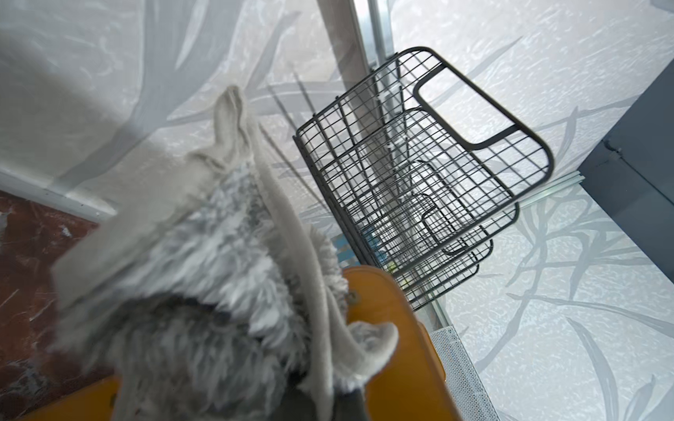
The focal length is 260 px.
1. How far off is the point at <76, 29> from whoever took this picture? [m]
It's roughly 0.198 meters from the lens.
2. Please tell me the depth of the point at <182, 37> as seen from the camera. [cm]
Estimated at 23.0 centimeters.
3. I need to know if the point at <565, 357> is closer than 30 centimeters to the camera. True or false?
false
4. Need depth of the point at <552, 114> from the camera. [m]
About 0.571 meters.
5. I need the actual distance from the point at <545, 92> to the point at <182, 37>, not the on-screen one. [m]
approx 0.586 meters
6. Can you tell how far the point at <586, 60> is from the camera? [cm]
Depth: 46.6 centimeters.
